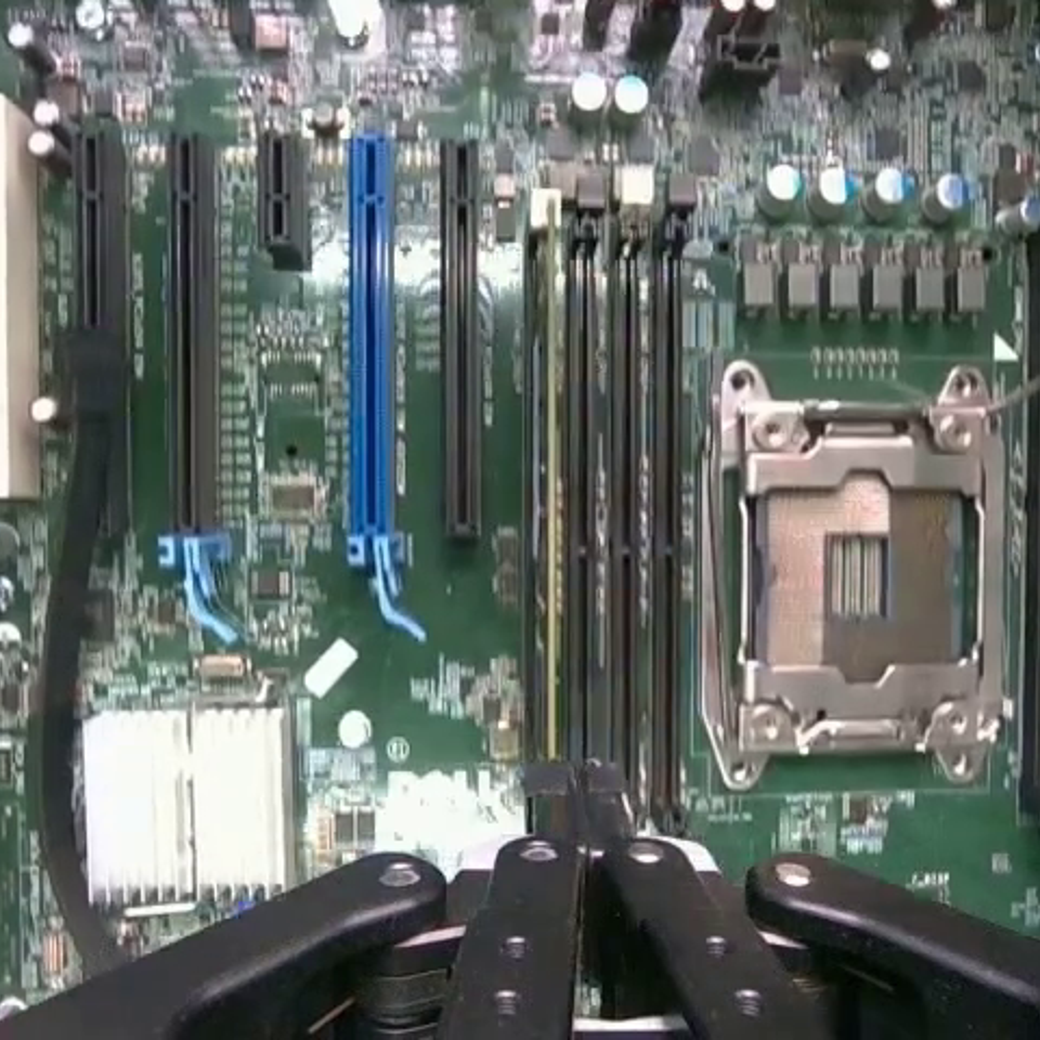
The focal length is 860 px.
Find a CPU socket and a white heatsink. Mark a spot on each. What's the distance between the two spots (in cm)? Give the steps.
CPU socket: pixel (867, 564), depth ≈ 20.9 cm
White heatsink: pixel (139, 861), depth ≈ 19.3 cm
Difference in the image plane ≈ 18.4 cm
Depth difference = 20.9 - 19.3 = 1.6 cm
Distance = √(difference in the image plane² + depth difference²) = √(18.4² + 1.6²) = 18.5 cm
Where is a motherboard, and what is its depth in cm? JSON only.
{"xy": [410, 401], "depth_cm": 20.3}
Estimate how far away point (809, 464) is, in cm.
20.3
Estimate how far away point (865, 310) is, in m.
0.208
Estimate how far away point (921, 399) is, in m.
0.210
